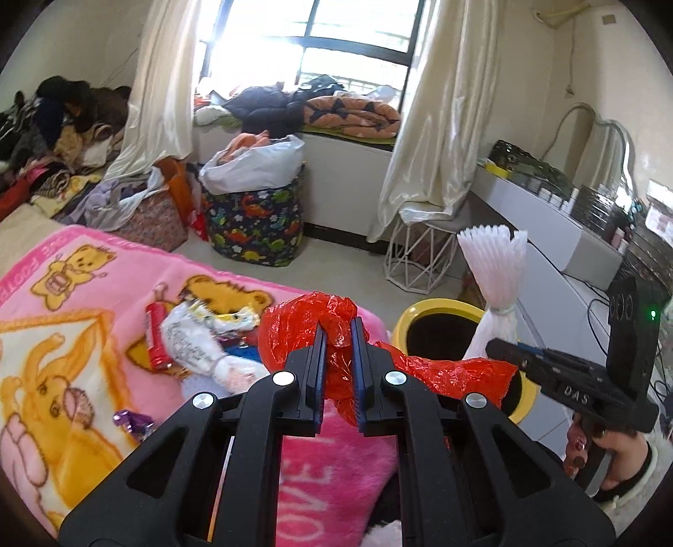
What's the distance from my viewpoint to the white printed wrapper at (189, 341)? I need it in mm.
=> 223 millimeters
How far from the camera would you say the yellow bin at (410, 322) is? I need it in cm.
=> 39.6 centimeters
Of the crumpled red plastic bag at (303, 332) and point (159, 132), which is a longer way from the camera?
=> point (159, 132)
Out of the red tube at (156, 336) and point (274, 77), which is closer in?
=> the red tube at (156, 336)
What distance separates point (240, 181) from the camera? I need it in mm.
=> 992 millimeters
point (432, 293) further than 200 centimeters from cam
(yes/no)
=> no
